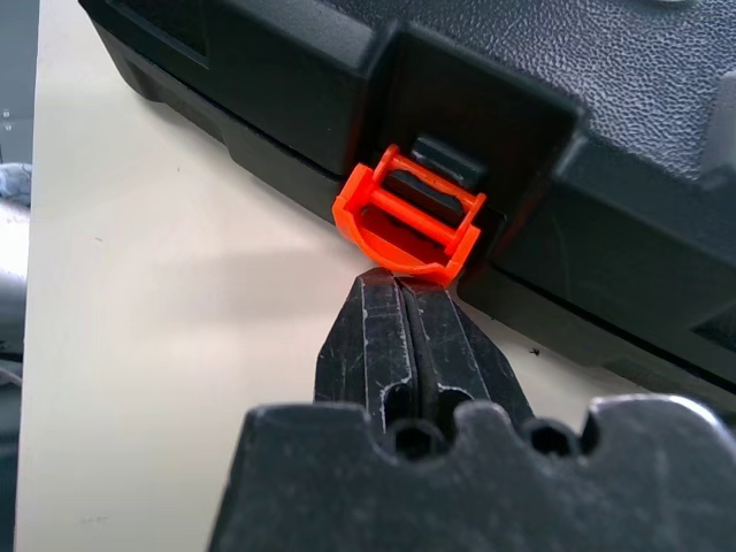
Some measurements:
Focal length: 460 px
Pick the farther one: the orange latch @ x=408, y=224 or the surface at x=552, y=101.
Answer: the orange latch @ x=408, y=224
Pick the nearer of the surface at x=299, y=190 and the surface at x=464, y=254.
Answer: the surface at x=464, y=254
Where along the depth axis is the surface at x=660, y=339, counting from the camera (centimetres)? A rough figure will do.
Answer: 9 centimetres
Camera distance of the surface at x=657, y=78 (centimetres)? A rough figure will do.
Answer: 8 centimetres
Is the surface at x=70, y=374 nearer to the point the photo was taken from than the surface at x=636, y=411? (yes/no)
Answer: no
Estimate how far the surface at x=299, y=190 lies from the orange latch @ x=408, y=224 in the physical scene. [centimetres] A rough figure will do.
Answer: 4 centimetres
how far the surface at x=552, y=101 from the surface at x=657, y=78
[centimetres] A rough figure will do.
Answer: 2 centimetres
